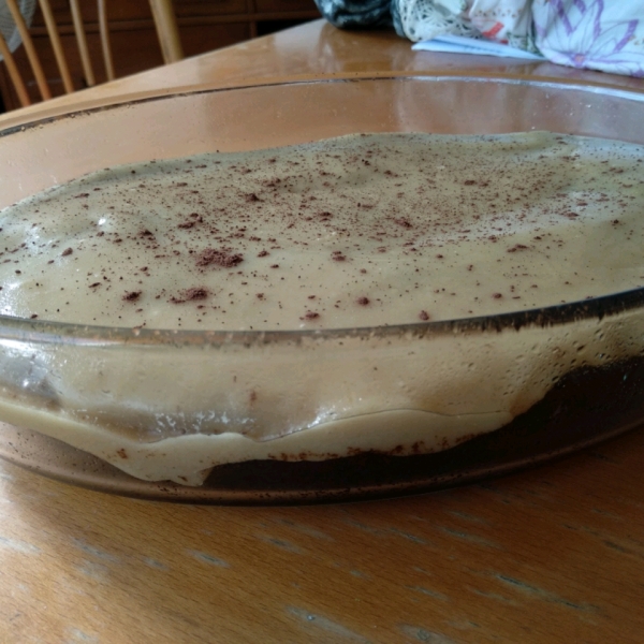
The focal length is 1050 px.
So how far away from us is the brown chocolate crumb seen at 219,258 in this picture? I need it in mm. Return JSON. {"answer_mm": 395}
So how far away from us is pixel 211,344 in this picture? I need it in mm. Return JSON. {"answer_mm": 294}
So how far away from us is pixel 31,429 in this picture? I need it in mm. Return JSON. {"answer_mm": 317}
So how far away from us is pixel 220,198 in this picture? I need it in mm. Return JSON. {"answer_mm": 445}
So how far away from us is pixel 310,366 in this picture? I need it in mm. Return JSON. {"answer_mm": 296}
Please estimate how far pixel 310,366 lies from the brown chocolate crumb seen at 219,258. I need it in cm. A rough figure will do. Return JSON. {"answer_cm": 11}
